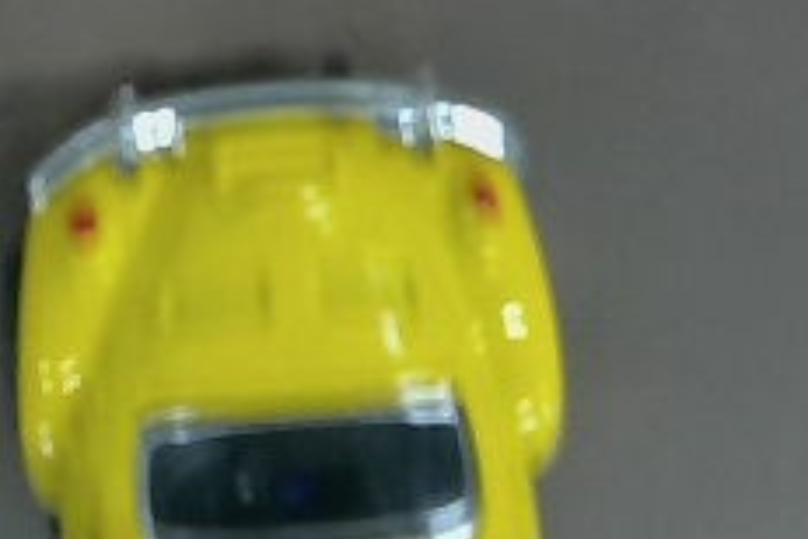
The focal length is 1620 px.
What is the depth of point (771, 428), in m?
0.17
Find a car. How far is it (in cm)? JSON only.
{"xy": [285, 295], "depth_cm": 13.3}
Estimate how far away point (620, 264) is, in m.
0.16
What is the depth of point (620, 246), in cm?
16.0
